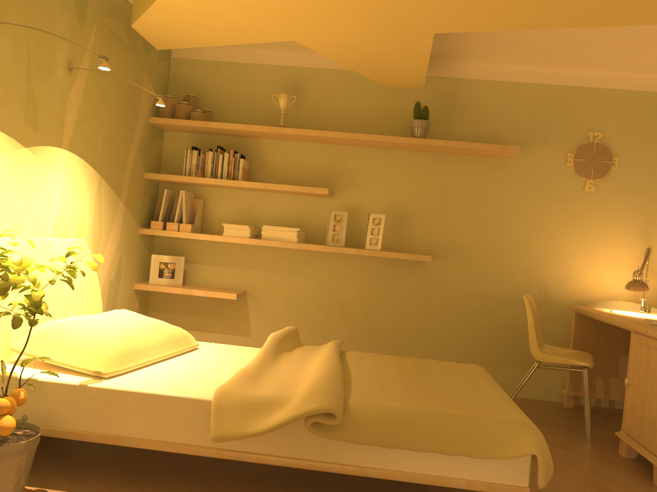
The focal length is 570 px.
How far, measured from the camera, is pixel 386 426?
6.63 ft

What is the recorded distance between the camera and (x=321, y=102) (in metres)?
4.27

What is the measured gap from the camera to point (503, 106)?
13.7 feet

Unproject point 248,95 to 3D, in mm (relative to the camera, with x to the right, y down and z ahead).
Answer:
(-606, -1147, 4317)

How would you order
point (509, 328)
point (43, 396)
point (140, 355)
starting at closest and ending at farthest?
point (43, 396) → point (140, 355) → point (509, 328)

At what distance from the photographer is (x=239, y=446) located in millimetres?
2103

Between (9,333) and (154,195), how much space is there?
6.70ft

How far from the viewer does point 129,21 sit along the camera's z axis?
3617mm

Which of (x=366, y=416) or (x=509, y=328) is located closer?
(x=366, y=416)

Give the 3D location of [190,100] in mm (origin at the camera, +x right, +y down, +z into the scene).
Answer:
(-1020, -1077, 4199)

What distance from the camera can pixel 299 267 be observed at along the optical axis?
4289 millimetres

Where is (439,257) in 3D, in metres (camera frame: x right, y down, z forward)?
(0.82, 0.09, 4.20)

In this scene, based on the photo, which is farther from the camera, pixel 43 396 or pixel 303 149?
pixel 303 149

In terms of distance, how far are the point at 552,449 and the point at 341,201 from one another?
217 cm

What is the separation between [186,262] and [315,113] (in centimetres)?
150

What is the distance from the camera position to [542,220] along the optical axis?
415 centimetres

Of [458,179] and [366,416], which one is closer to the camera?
[366,416]

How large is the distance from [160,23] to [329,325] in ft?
7.69

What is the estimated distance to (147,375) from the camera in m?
2.37

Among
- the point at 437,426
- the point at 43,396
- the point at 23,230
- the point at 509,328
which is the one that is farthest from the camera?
the point at 509,328

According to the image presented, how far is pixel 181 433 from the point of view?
83.5 inches

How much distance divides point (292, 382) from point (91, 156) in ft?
6.28

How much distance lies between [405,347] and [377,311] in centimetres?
33
